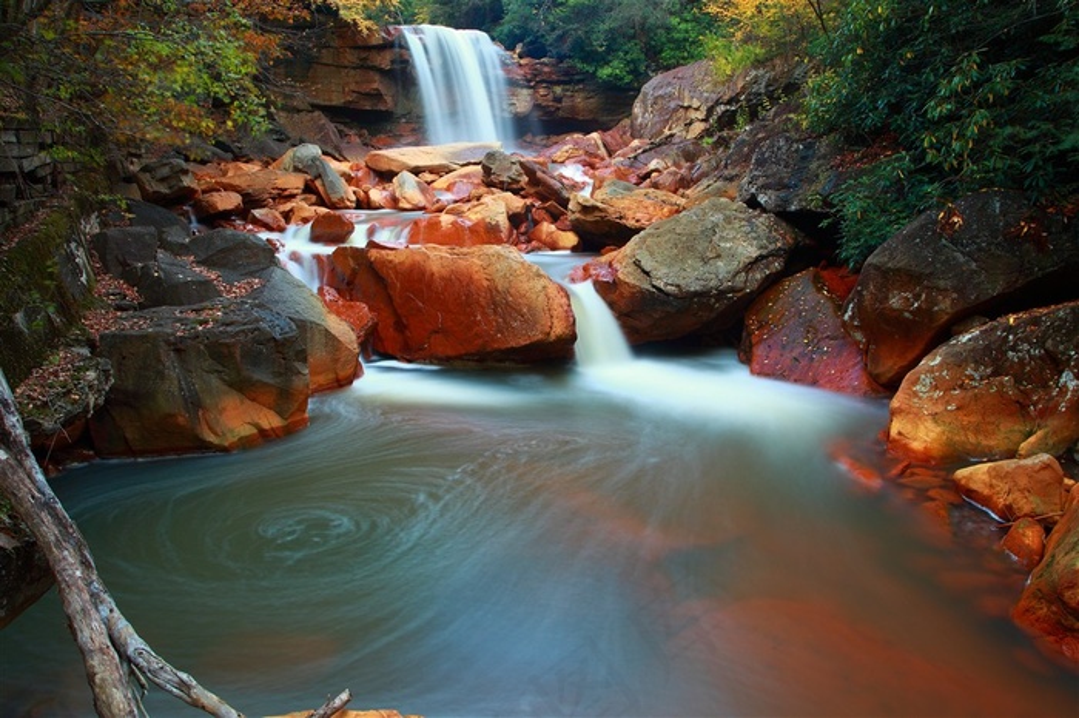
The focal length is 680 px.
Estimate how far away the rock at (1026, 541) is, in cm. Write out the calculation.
Endpoints: (1008, 528), (1043, 556)
Real size ≈ 28.0 cm
Size in pixels = sqrt((1043 - 1008)^2 + (556 - 528)^2) = 45 px
Distance = focal length * real size / size in pixels = 680 * 28.0 / 45 = 423.1 cm
